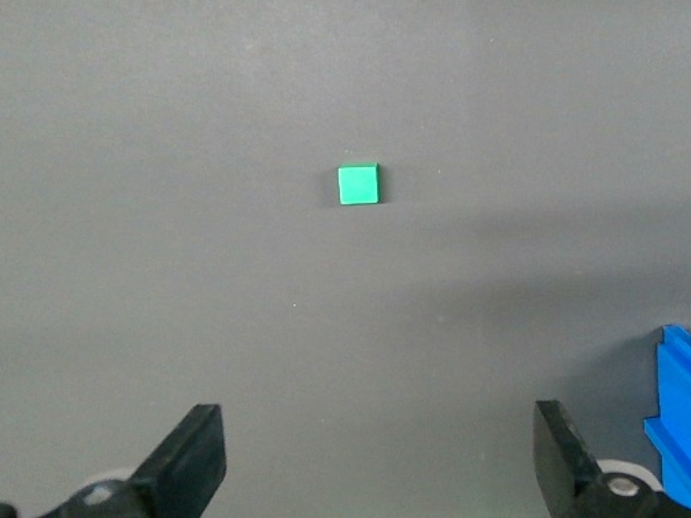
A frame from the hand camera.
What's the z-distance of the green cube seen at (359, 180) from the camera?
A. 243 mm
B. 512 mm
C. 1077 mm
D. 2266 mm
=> B
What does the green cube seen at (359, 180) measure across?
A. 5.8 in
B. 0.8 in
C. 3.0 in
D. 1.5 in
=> D
